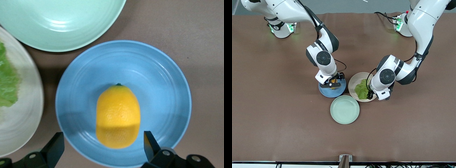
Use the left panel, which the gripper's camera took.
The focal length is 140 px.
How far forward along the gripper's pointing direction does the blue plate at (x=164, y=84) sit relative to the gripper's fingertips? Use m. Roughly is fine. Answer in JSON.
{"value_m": 0.04}

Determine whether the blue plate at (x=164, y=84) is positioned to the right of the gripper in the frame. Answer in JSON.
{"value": true}

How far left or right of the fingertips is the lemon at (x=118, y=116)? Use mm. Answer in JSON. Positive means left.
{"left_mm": -18}

